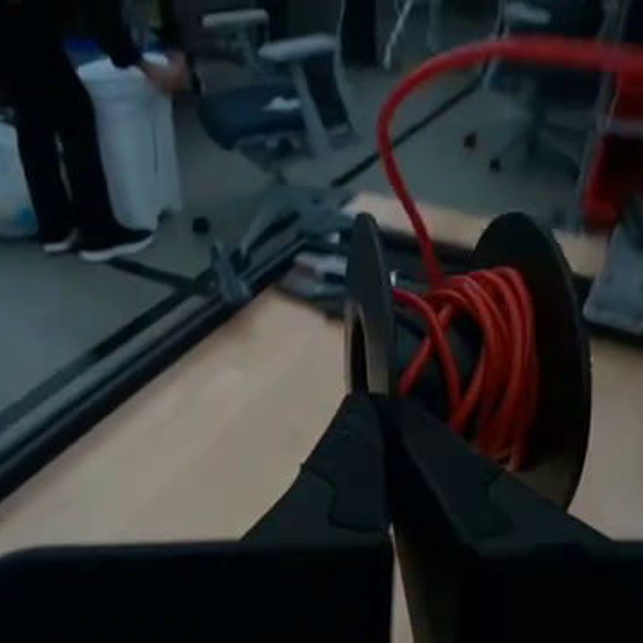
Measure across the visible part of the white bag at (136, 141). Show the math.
Actual size ≈ 27.8 cm
Edges: (100, 151), (171, 133)
Apparent size = √((171 − 100)² + (151 − 133)²) = 73 px
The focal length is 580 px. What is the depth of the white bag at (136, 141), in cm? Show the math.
Distance from the camera = focal length × actual size / apparent size = 580 × 27.8 / 73 = 220.9 cm
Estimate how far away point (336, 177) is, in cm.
272.8
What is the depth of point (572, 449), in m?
0.12
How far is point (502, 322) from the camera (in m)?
0.13
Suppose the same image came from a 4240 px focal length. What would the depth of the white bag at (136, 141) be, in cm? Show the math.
Distance from the camera = focal length × actual size / apparent size = 4240 × 27.8 / 73 = 1614.7 cm
